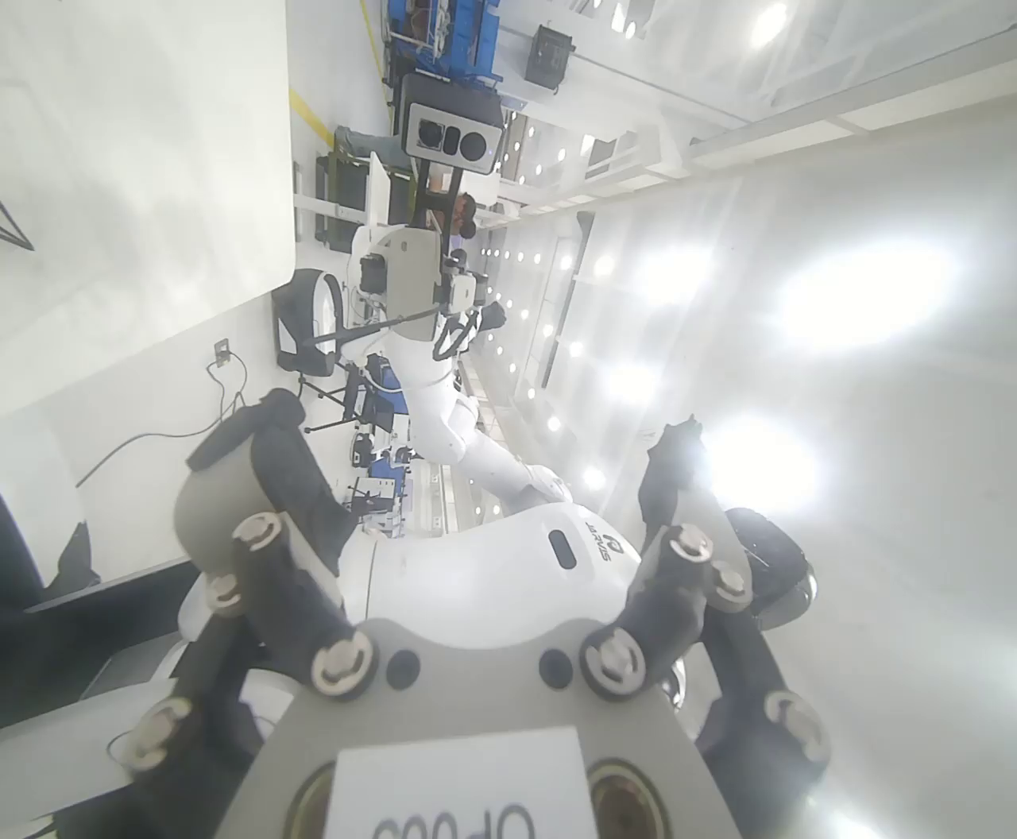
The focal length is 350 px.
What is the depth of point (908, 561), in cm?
300.0
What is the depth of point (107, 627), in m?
0.55
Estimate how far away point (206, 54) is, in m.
0.37
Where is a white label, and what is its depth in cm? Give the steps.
Position in the image: (520, 785)
Opposite edges: (334, 783), (586, 783)
Size in the image = 586 − 334 = 252 px
Real size ≈ 3.3 cm
Distance = focal length × real size ÷ size in the image = 350 × 3.3 ÷ 252 = 4.6 cm
